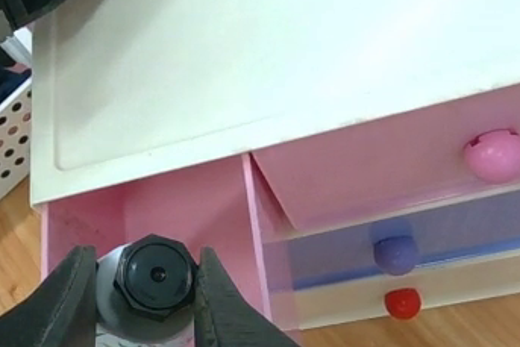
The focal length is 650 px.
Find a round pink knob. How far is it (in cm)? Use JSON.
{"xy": [494, 152], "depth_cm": 20.8}
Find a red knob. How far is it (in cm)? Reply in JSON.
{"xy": [400, 300], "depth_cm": 35.5}
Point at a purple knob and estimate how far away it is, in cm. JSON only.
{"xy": [396, 255], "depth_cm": 28.7}
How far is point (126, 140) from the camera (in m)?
0.22
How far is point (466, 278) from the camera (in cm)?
35.1
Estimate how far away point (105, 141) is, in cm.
22.1
